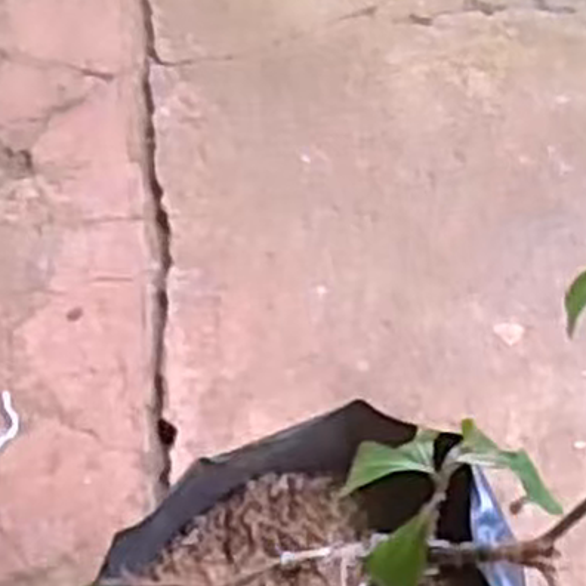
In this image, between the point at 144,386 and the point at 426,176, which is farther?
the point at 426,176

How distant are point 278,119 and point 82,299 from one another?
203 mm

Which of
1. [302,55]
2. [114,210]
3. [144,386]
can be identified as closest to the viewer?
[144,386]

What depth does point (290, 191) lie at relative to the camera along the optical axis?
77.3cm

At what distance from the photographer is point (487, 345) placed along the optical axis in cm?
69.6

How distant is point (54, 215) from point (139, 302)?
0.10 metres

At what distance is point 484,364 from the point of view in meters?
0.69

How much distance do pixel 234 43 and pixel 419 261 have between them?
0.25 m

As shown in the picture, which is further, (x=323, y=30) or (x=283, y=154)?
(x=323, y=30)

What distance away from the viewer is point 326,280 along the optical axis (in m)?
0.73

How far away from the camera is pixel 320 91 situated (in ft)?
2.73

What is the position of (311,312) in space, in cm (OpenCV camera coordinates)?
(1.2, 1.2, 71.1)

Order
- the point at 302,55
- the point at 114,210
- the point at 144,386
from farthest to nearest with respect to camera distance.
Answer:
the point at 302,55 → the point at 114,210 → the point at 144,386

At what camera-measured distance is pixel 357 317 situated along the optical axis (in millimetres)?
709

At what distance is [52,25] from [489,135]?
0.36m

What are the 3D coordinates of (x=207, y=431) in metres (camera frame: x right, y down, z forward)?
(-0.049, 0.079, 0.654)

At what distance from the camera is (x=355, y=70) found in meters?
0.84

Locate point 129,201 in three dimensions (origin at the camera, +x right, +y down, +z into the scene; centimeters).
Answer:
(-11.2, -6.3, 77.2)

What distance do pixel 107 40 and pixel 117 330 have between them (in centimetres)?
28.0

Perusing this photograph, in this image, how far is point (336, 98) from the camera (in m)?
0.83

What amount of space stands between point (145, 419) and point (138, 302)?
8.7cm

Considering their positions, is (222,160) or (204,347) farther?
(222,160)

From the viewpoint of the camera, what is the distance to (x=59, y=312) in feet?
2.36
